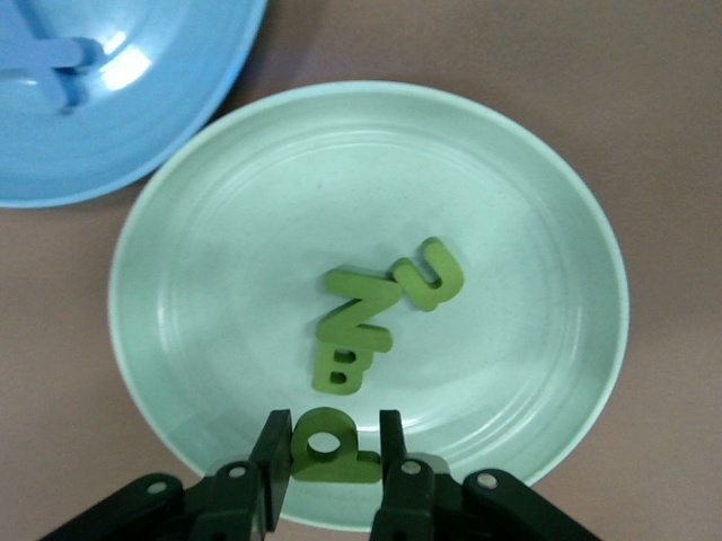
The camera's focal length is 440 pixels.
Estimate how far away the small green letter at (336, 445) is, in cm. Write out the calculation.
Real span ≈ 2.3 cm
Opposite edges: (336, 410), (336, 481)
Apparent span = 481 − 410 = 71 px
Distance = focal length × real span ÷ apparent span = 440 × 2.3 ÷ 71 = 14.3 cm
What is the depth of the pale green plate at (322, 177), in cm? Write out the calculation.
Real span ≈ 18.3 cm
Opposite edges: (112, 271), (626, 287)
Apparent span = √((626 − 112)² + (287 − 271)²) = 514 px
Distance = focal length × real span ÷ apparent span = 440 × 18.3 ÷ 514 = 15.7 cm
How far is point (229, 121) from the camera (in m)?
0.136
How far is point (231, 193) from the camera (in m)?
0.164
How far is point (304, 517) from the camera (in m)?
0.208
